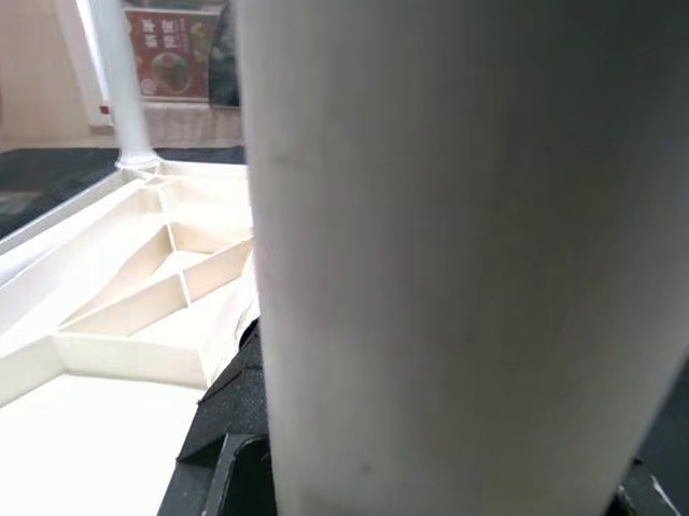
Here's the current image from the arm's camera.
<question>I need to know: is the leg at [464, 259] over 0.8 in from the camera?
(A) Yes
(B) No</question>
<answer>(A) Yes</answer>
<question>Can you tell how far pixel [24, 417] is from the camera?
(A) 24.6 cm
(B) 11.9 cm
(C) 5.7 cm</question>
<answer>(A) 24.6 cm</answer>
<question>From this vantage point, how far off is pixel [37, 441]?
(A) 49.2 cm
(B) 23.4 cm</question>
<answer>(B) 23.4 cm</answer>
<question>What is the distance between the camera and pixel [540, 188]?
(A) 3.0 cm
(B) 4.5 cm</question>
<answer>(B) 4.5 cm</answer>
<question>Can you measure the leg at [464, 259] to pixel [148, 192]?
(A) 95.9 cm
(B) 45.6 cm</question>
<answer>(B) 45.6 cm</answer>
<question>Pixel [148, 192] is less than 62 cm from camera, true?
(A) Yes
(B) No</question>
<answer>(A) Yes</answer>
